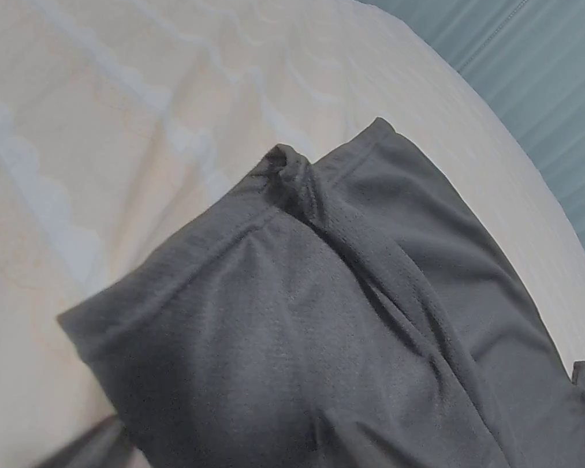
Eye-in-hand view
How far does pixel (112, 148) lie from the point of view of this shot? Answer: Roughly 116 mm.
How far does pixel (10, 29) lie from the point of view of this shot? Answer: Roughly 119 mm.
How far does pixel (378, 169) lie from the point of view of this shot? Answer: Roughly 217 mm.
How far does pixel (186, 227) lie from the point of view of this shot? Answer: Roughly 116 mm.
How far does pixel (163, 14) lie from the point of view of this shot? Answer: Roughly 206 mm.
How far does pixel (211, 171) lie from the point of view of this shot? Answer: Roughly 136 mm.
